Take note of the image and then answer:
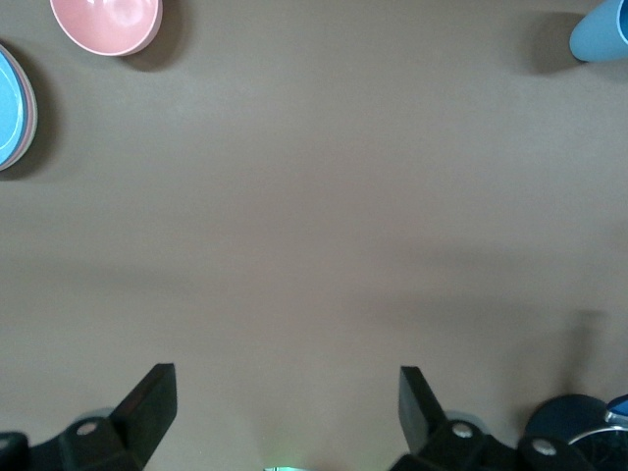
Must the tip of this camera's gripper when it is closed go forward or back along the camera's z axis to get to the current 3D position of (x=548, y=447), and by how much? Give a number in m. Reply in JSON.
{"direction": "back", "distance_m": 0.069}

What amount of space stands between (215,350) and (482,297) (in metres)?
0.43

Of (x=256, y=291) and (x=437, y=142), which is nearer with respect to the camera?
(x=437, y=142)

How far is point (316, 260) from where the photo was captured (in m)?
0.57

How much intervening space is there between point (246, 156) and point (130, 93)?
18.7 centimetres

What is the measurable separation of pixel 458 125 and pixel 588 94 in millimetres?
175

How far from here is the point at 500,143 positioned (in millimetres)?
528

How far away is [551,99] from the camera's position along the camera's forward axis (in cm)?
51.3

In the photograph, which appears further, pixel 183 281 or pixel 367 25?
pixel 183 281

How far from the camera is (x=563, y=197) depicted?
0.54 meters

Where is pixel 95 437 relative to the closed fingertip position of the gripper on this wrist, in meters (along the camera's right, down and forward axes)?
(-0.049, -0.005, -0.062)

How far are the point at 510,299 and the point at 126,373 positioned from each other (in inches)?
24.95

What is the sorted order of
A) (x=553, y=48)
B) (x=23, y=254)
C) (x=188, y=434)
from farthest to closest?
(x=188, y=434) → (x=23, y=254) → (x=553, y=48)

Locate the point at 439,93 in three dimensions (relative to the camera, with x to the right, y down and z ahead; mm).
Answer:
(168, -196, 517)

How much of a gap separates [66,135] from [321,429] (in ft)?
2.01

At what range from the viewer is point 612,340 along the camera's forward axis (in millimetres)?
584

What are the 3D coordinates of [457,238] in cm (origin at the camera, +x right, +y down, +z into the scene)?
(20.8, 0.3, 55.9)

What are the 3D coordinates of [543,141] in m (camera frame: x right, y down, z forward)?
(0.316, -0.133, 0.525)

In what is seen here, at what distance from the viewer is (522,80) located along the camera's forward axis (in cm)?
50.9

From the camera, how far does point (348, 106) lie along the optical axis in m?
0.53

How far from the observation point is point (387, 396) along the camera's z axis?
0.62 metres

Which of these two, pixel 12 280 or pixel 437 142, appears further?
pixel 12 280

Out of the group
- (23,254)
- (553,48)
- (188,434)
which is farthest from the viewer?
(188,434)

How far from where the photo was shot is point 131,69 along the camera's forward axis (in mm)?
526

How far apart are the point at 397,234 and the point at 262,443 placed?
0.43 metres

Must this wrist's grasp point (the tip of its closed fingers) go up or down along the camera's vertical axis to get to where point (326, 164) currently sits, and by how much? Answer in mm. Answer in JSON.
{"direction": "up", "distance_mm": 163}

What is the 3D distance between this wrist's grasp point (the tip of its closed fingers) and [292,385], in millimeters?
498
